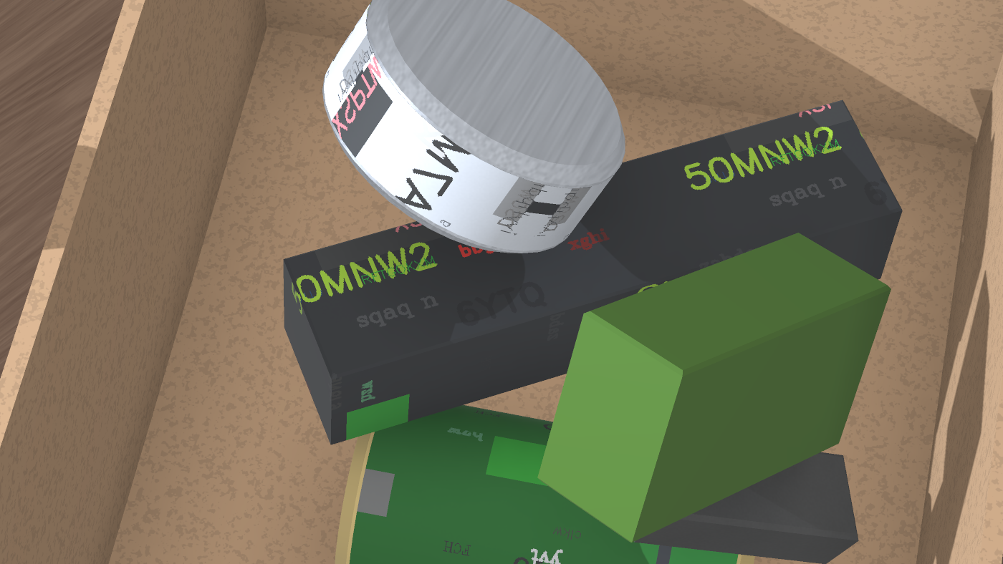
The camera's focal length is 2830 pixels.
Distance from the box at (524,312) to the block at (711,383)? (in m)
0.097 m
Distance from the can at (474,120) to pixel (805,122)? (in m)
0.131 m
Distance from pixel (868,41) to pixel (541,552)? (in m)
0.218 m
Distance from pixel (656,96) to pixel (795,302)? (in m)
0.225 m
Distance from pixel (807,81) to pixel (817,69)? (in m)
0.008 m
